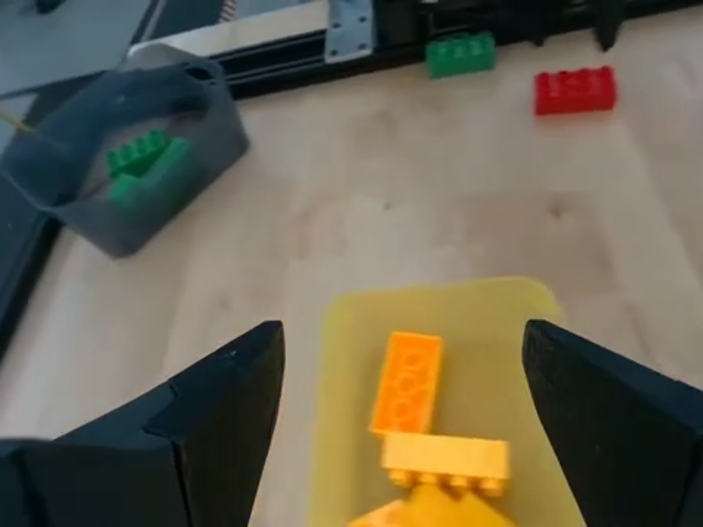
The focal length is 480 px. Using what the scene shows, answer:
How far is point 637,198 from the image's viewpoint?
334 millimetres

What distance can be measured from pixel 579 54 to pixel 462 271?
256mm

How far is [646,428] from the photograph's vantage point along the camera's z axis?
0.217ft

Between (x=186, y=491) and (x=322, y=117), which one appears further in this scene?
(x=322, y=117)

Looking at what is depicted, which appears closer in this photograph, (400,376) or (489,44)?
(400,376)

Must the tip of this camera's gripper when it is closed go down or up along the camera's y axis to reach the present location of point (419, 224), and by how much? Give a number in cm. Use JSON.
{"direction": "up", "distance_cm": 5.0}

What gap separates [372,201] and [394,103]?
12.4 cm

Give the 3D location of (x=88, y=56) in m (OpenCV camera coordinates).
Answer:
(-1.451, -1.144, 2.631)

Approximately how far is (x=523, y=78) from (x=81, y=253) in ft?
1.450

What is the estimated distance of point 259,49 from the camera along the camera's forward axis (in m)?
0.540

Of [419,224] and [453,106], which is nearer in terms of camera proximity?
[419,224]

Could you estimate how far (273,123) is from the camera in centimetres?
48.7

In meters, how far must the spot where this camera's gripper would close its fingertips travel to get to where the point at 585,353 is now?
0.039

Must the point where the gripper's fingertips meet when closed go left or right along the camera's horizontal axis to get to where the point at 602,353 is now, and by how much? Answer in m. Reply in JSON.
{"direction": "right", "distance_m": 0.034}

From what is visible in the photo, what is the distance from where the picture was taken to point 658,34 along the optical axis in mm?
423

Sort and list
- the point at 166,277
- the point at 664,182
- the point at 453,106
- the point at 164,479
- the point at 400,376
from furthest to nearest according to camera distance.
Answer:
the point at 453,106
the point at 166,277
the point at 664,182
the point at 400,376
the point at 164,479

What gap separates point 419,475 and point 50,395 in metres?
0.292

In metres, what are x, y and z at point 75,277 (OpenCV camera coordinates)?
(-0.249, 0.013, 0.430)

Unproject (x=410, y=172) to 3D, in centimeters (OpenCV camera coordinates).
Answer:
(5.0, -7.8, 40.3)

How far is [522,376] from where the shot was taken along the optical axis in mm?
285

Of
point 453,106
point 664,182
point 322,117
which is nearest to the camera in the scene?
point 664,182

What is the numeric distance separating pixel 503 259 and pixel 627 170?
0.395 ft

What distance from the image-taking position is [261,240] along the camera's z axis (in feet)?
1.316

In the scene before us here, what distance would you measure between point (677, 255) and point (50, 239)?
526 mm

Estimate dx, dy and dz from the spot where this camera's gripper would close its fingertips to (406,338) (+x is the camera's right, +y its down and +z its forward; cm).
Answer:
(2.2, 2.6, 18.3)

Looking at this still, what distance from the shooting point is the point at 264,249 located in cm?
39.5

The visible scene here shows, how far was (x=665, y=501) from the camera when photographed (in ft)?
0.207
